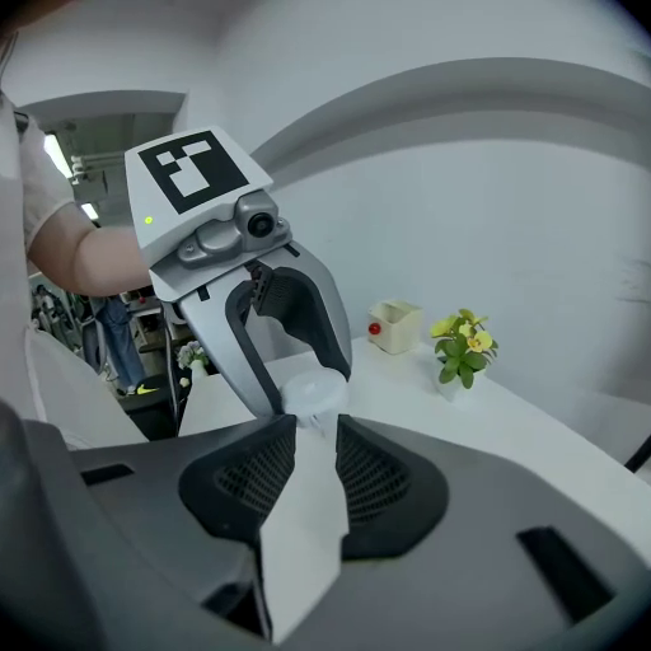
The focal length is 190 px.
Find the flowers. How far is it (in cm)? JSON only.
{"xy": [463, 345], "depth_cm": 25.7}
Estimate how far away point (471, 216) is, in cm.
43.1
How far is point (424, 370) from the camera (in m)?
0.40
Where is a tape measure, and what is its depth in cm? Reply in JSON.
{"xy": [315, 392], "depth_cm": 12.7}
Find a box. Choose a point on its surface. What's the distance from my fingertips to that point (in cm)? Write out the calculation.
Where the fingertips would meet: at (311, 412), depth ~ 10.7 cm
Box: at (393, 324), depth ~ 43.8 cm
Forward = object depth - fingertip depth = 43.8 - 10.7 = 33.1 cm
Right of the fingertips ~ 17.3 cm
Down from the fingertips ~ -4.7 cm
Distance = sqrt(forward**2 + right**2 + down**2) = sqrt(33.1**2 + 17.3**2 + (-4.7)**2) = 37.6 cm
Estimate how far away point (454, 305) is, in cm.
55.2
